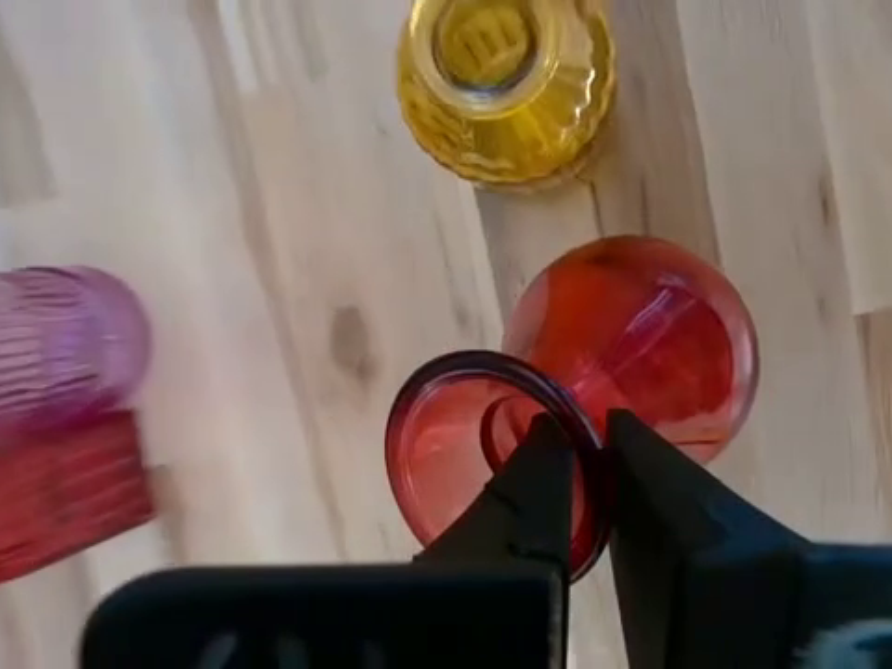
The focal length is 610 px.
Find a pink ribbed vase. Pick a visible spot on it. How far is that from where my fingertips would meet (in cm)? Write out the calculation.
Where the fingertips would meet: pixel (587, 440), depth ~ 10.9 cm
Pink ribbed vase: pixel (36, 333), depth ~ 21.8 cm
Forward = object depth - fingertip depth = 21.8 - 10.9 = 10.9 cm
Right of the fingertips ~ -19.0 cm
Down from the fingertips ~ -2.0 cm
Total distance = sqrt(forward**2 + right**2 + down**2) = sqrt(10.9**2 + (-19.0)**2 + (-2.0)**2) = 22.0 cm
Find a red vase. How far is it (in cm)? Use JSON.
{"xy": [630, 335], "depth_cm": 13.6}
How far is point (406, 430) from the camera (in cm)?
11.8
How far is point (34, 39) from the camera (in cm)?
25.8
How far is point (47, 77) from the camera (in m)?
0.259
